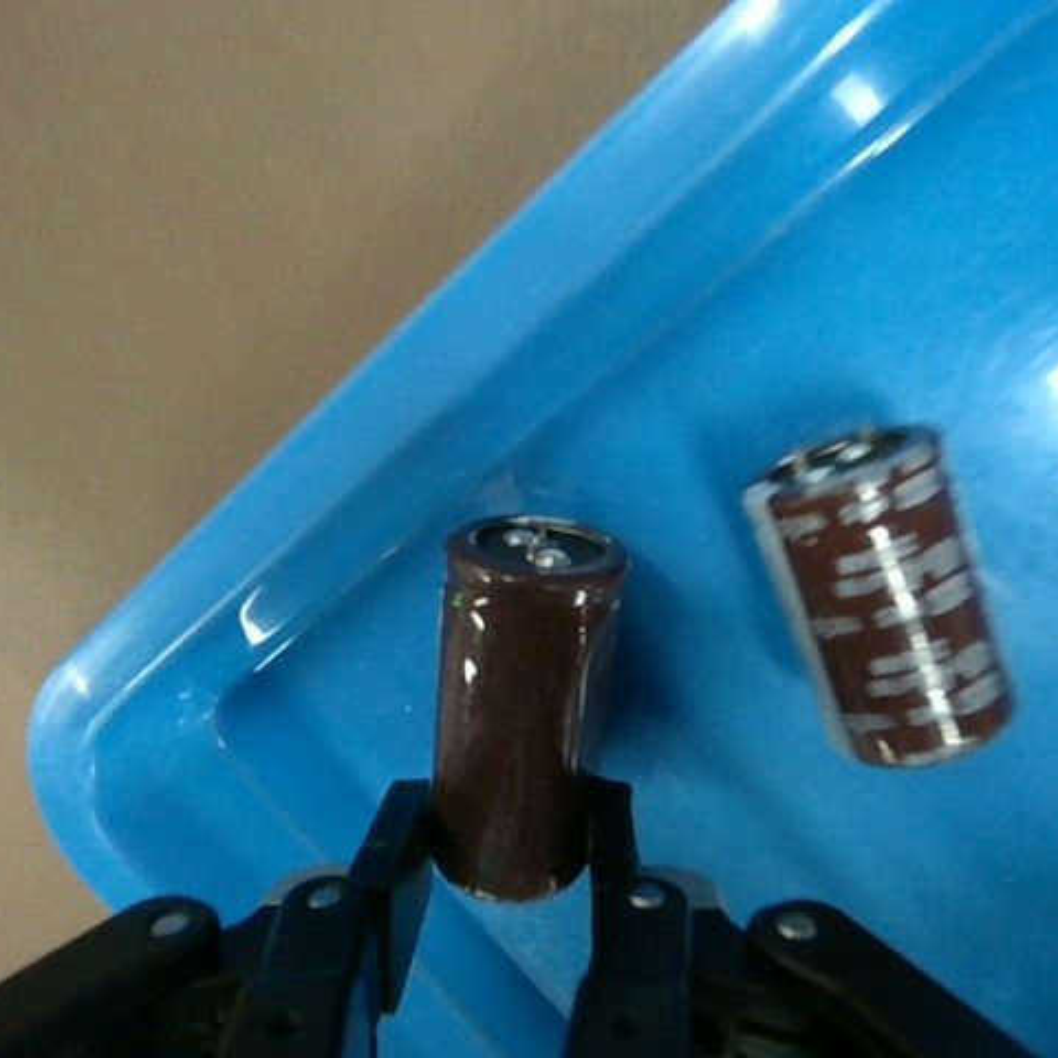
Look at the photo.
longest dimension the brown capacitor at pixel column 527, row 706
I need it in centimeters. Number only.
7
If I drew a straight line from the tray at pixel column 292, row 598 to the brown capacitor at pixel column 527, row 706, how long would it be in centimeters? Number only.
6
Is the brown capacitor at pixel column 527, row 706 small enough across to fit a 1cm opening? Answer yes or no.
no
